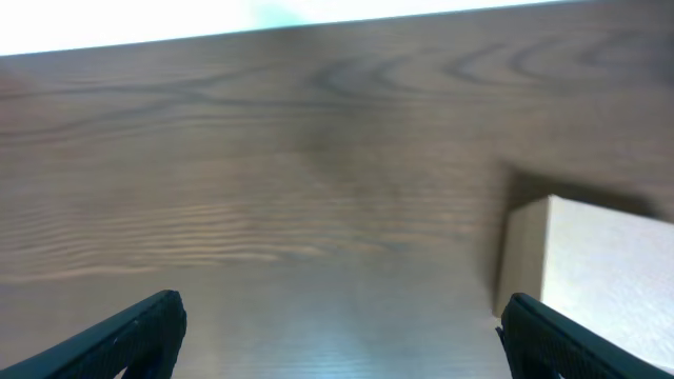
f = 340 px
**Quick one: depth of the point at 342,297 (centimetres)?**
About 42.9 centimetres.

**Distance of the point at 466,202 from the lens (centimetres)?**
About 45.3 centimetres.

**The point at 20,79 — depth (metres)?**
About 0.526 metres.

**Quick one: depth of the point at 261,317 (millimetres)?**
About 426 millimetres.

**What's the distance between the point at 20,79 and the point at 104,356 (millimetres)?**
About 673 millimetres.

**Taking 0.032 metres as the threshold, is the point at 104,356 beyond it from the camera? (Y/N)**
Y.

